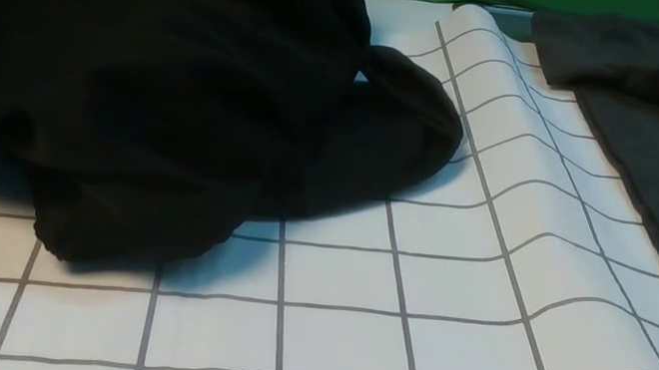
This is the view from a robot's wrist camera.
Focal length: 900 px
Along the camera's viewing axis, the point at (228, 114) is 13.7 in out.
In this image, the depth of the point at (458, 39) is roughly 21.3 in.
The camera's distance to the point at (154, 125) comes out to 13.2 in.
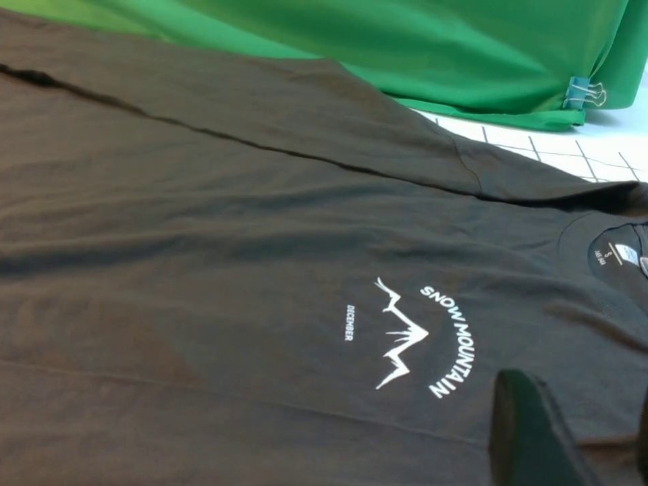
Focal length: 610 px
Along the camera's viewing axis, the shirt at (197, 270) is 14.6 in out.
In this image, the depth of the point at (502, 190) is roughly 20.0 in.
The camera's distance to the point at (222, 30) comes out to 24.9 in.
